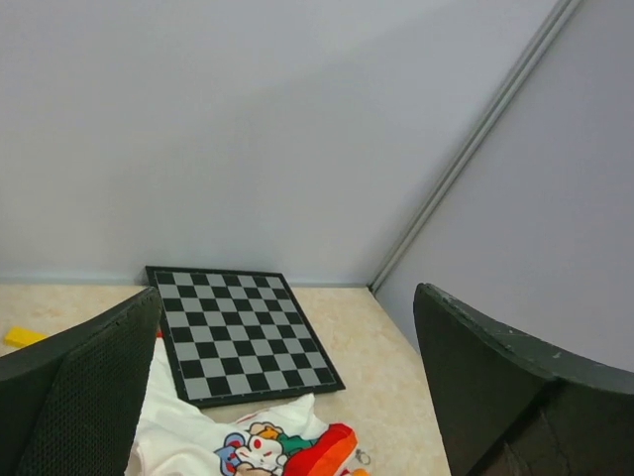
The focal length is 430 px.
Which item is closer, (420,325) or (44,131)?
(420,325)

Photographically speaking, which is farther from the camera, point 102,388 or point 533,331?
point 533,331

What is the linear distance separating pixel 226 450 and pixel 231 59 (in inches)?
22.18

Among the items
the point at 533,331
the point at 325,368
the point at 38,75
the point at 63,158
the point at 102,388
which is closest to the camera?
the point at 102,388

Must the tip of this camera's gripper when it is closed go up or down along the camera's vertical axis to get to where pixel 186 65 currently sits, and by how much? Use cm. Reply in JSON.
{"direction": "up", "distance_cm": 27.1}

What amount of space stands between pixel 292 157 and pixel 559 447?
0.78 metres

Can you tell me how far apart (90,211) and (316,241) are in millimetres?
500

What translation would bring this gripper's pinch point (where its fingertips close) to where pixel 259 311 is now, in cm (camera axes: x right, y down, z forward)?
(-10.8, 12.9, 70.9)

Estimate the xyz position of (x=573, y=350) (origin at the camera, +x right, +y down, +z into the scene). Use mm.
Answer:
(487, 215, 842)

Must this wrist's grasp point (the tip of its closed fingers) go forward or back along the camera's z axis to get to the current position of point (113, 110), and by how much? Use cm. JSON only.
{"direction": "forward", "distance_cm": 45.4}

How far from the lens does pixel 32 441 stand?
0.07 m

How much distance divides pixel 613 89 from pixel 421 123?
0.35 meters

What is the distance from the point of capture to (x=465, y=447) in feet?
0.35

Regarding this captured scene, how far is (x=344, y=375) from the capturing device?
33.60 inches

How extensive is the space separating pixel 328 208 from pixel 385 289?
1.204 ft

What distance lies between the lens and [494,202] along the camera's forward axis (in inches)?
39.01

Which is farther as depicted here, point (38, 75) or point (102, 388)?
point (38, 75)

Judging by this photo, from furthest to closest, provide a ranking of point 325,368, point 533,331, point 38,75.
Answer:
point 533,331, point 325,368, point 38,75

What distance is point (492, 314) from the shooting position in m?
0.97

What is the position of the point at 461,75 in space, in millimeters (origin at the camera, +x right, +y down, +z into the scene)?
(293, -331, 891)

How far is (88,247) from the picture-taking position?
72.3 cm

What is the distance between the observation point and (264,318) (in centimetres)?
84.6

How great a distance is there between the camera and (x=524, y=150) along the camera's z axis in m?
0.95

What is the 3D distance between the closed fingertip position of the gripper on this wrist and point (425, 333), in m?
0.05

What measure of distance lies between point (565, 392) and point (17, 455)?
0.293 feet

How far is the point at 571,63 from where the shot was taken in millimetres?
888

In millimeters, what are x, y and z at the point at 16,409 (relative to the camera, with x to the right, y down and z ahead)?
(-49, 28, 66)
